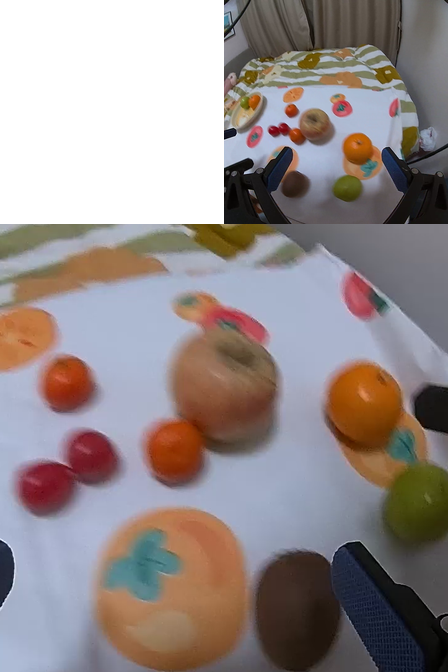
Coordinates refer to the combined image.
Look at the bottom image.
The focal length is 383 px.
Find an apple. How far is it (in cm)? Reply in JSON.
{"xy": [224, 393], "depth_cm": 21.0}
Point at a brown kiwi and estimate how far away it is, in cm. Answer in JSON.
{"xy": [296, 610], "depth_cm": 16.2}
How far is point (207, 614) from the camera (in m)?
0.192
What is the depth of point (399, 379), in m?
0.302
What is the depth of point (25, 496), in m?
0.204
